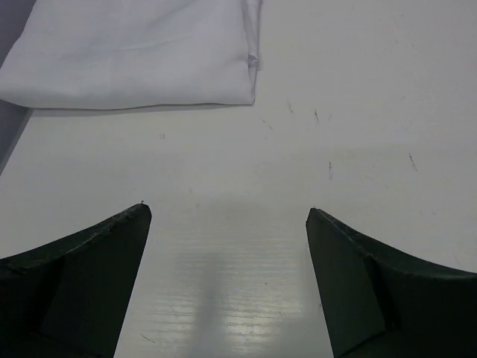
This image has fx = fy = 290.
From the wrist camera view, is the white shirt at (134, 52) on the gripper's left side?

yes

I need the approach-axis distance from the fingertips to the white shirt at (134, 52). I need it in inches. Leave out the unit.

7.8

